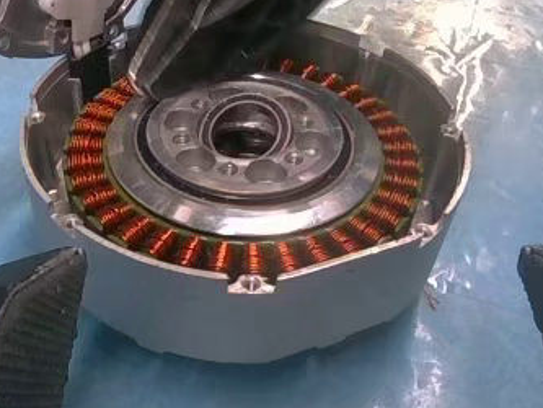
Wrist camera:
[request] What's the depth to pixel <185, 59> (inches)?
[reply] 5.4
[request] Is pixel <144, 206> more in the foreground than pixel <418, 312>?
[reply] yes
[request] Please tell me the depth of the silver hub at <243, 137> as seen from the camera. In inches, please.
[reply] 5.6
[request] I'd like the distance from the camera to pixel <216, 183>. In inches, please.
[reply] 5.0
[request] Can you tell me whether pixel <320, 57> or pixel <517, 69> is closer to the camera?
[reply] pixel <320, 57>
